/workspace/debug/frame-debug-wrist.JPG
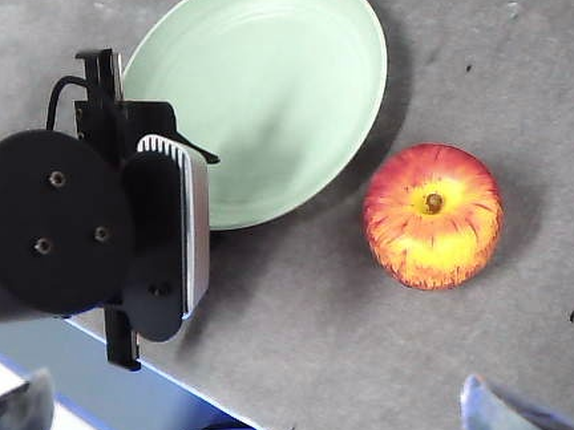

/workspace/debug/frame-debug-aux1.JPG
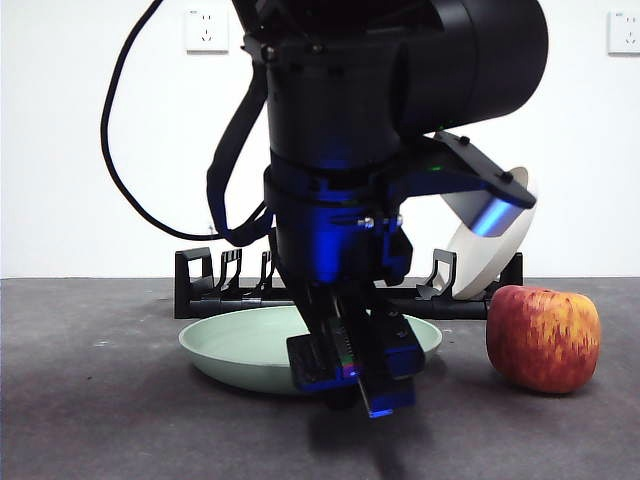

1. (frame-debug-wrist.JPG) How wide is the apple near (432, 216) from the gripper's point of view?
about 0.065 meters
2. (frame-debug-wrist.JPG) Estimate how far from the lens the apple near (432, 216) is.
about 0.288 meters
